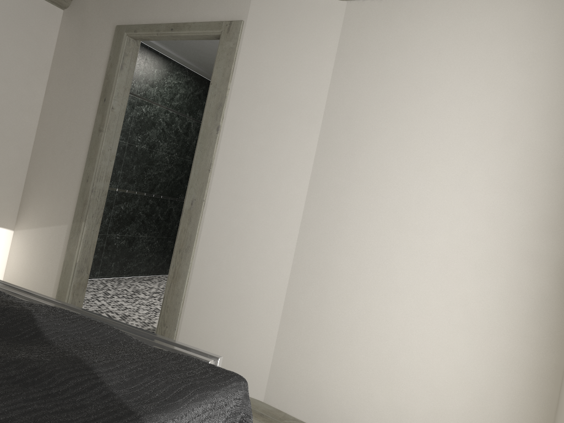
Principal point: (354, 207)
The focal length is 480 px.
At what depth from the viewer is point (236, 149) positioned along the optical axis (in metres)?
3.37

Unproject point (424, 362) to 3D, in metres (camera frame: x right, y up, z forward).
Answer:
(0.39, -0.85, 2.64)

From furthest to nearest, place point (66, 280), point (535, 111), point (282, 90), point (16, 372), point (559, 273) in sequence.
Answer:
point (66, 280), point (282, 90), point (535, 111), point (559, 273), point (16, 372)

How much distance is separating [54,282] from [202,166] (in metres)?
1.93

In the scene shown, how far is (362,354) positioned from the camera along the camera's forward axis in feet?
9.26

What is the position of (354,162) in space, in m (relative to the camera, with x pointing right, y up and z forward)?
(0.01, 0.29, 3.01)

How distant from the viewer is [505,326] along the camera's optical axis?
2457mm

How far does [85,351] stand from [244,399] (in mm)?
443

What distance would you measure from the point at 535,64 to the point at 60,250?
404 centimetres

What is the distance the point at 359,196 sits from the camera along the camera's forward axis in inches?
117

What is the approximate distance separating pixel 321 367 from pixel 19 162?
3.62 meters

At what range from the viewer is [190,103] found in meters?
6.53

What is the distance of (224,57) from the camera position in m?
3.48

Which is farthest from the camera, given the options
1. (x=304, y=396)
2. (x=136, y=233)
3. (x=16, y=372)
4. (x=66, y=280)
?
(x=136, y=233)

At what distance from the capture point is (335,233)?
9.89ft

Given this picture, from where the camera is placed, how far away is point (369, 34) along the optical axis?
10.1ft

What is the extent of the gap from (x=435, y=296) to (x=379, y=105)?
1200 mm

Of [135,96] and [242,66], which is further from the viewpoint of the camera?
[135,96]

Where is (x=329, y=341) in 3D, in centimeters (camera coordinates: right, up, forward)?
(-15, -82, 294)

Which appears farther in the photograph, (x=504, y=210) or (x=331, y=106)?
(x=331, y=106)

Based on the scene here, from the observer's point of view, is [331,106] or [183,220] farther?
[183,220]

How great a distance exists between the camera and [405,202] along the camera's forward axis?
281 centimetres

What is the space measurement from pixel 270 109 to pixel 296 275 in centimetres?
115
